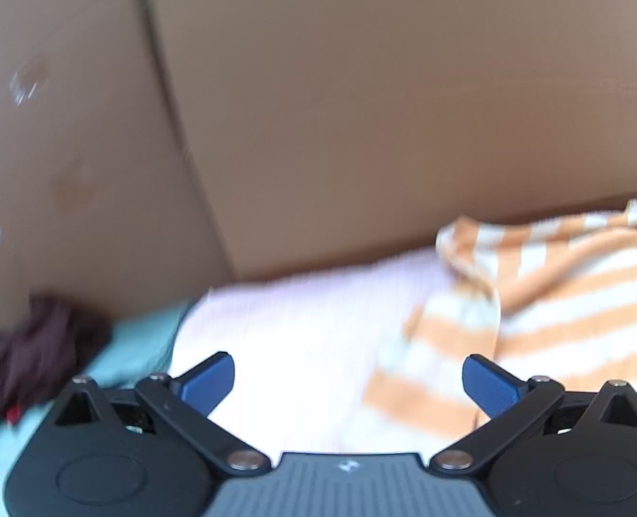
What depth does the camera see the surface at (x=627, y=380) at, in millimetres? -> About 133 mm from the camera.
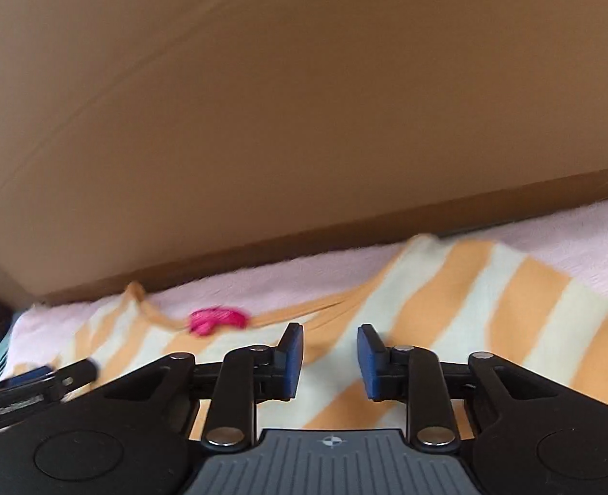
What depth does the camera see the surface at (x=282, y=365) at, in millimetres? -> About 98 mm from the camera.
